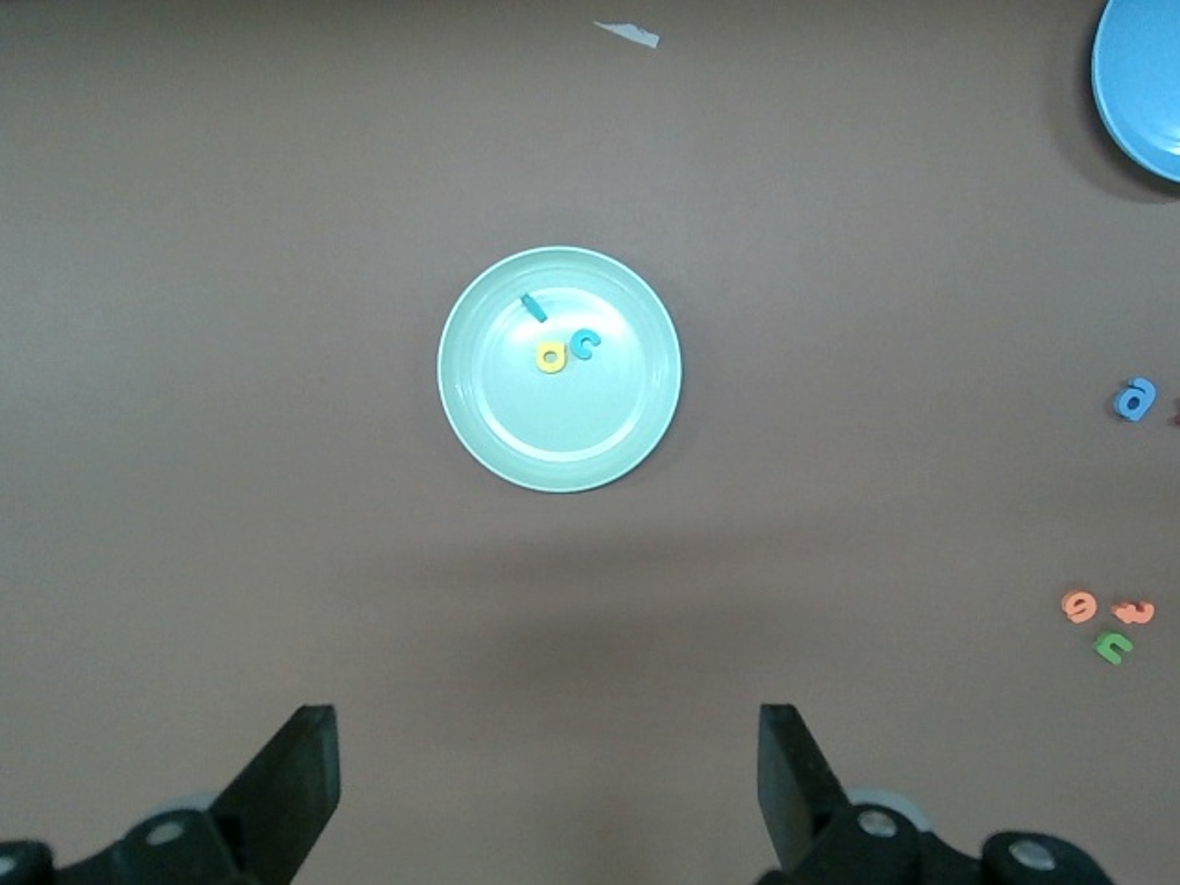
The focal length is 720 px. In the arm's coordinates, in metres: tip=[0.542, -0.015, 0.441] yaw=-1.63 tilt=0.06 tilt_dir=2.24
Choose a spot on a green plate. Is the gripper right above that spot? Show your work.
Green plate: pixel (550, 428)
Going straight down, the gripper lands at: (608, 457)
Error right in the image ~ -0.048 m
Error up in the image ~ 0.024 m
Image right, in the arm's axes = (cos(yaw), sin(yaw)) = (cos(-1.63), sin(-1.63)) = (-0.059, -0.998)
Image up, in the arm's axes = (-sin(yaw), cos(yaw)) = (0.998, -0.059)
Move = error right * image right + error up * image up = -0.048 * (-0.059, -0.998) + 0.024 * (0.998, -0.059) = (0.027, 0.046) m
Goal = tip + move = (0.542, -0.015) + (0.027, 0.046) = (0.569, 0.031) m
Distance to move = sqrt(0.027**2 + 0.046**2) = 0.053 m
Lined up (within 0.02 m)? 0.053 >= 0.02, so no
